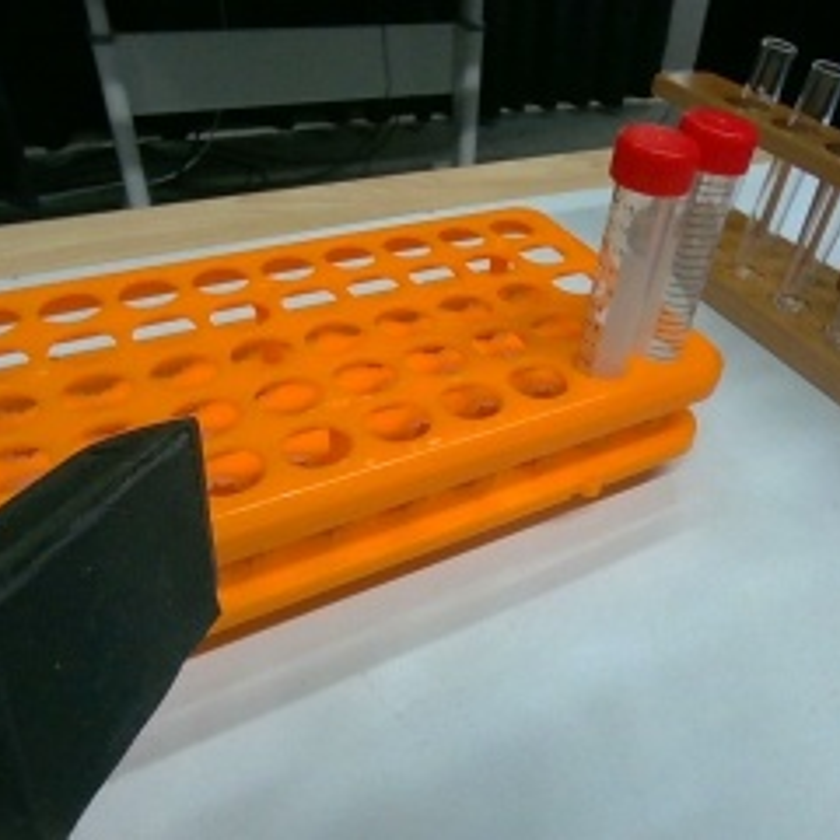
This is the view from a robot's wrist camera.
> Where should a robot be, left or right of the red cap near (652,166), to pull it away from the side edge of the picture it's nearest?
left
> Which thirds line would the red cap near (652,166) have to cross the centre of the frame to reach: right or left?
left
